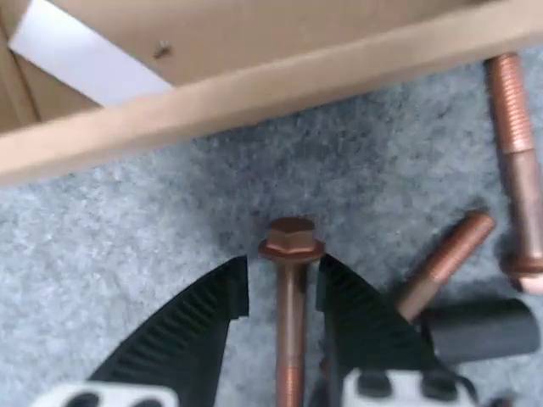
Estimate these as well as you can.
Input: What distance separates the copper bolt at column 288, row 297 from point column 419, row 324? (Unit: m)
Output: 0.05
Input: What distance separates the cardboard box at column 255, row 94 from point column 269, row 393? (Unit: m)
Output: 0.12
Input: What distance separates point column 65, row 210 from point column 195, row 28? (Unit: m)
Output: 0.07
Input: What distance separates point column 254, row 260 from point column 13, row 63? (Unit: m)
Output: 0.10
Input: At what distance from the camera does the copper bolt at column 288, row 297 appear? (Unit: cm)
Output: 12
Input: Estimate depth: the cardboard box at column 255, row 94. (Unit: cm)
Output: 6
